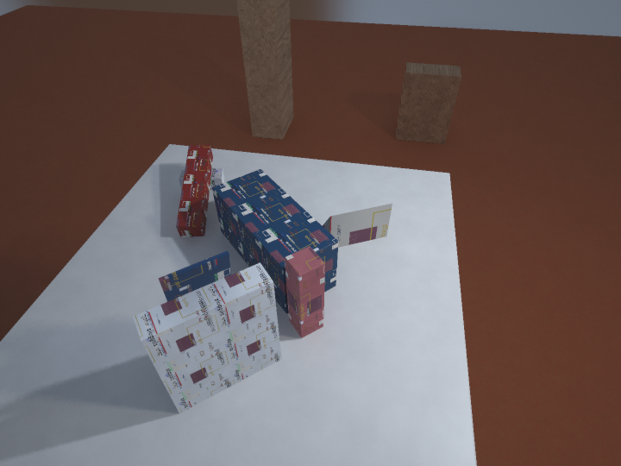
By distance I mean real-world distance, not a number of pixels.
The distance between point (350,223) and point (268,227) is 0.15 metres.
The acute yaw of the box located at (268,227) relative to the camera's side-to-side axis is 55°.
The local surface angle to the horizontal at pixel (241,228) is 89°.
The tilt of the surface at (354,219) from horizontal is 90°.
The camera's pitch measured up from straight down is 47°.
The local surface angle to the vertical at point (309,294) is 0°.
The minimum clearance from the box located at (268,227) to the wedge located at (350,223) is 0.04 metres.
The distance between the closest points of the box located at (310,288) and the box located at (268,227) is 0.01 metres.
